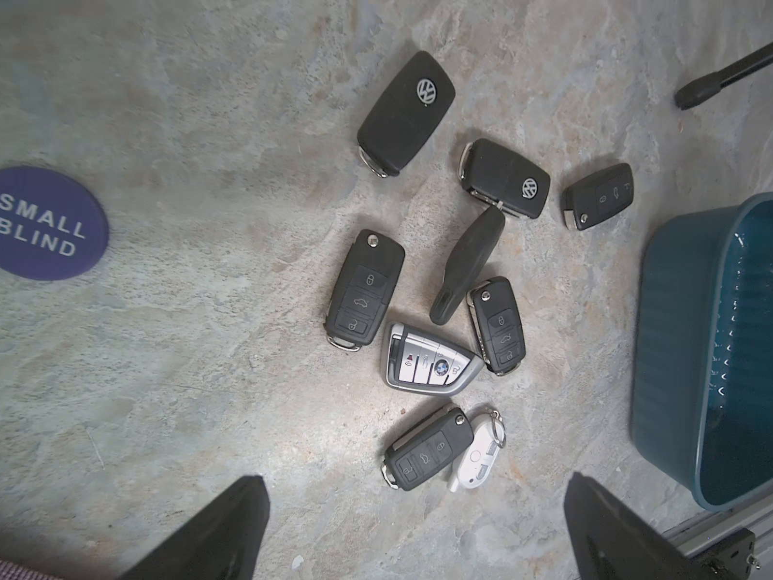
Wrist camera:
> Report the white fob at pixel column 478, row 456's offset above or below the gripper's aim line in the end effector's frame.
4.6 inches down.
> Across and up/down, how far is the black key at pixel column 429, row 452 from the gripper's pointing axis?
0.3 inches right, 3.8 inches down.
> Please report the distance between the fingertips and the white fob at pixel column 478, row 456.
About 6.5 inches.
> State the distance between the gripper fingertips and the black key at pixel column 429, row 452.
About 5.2 inches.
